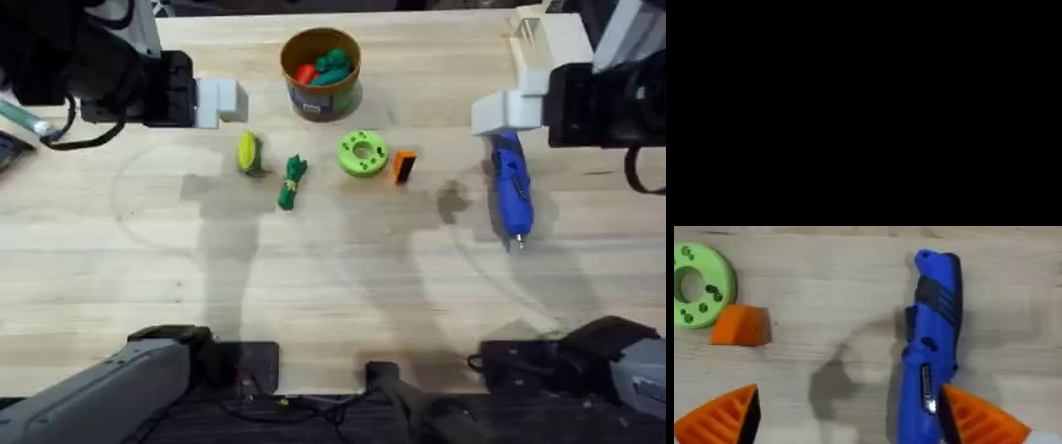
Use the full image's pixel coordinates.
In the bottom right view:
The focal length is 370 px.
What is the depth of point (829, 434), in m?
0.399
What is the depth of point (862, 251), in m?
0.384
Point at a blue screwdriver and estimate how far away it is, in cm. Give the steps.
Location: (928, 360)
Opposite edges: (902, 362), (957, 367)
Size in the image = sqrt((957 - 902)^2 + (367 - 362)^2) = 55 px
Actual size: about 5.4 cm
Distance from the camera = focal length * actual size / size in the image = 370 * 5.4 / 55 = 36.3 cm
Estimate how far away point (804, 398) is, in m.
0.399
